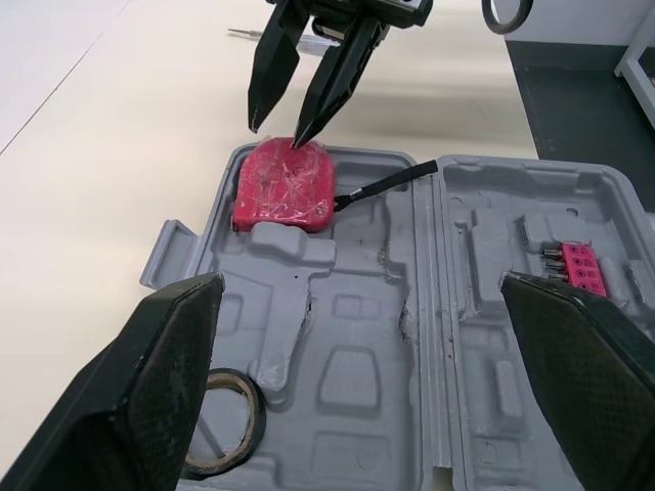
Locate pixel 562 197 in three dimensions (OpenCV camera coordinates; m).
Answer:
(0.145, -0.029, 0.247)

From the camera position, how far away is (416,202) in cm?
23.5

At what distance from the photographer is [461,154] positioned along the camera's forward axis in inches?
9.89

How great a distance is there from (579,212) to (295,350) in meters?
0.190

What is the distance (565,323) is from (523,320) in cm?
1.6

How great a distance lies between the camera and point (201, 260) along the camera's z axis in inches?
8.28

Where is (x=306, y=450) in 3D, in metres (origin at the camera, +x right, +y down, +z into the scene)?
(-0.009, 0.084, 0.165)

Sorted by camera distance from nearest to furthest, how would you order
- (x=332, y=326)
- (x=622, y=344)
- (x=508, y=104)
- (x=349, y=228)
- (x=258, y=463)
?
(x=622, y=344), (x=258, y=463), (x=332, y=326), (x=349, y=228), (x=508, y=104)

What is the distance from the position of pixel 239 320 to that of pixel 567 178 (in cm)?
21.0

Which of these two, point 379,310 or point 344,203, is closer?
point 379,310

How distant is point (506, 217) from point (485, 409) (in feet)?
0.375

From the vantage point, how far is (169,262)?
8.10 inches

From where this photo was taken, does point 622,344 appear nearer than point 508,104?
Yes

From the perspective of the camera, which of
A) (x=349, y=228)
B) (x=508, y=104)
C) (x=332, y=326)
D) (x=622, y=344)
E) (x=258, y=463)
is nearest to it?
(x=622, y=344)

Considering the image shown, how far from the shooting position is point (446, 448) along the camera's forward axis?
0.518ft

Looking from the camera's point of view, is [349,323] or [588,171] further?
[588,171]

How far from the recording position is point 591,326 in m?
0.068

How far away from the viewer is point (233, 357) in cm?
18.8

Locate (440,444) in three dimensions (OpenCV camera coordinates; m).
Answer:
(0.045, 0.080, 0.160)

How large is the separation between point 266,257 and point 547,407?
0.162 metres

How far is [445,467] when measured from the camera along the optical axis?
0.156m

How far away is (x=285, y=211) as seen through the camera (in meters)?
0.230

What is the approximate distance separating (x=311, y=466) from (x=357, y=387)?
3.7cm
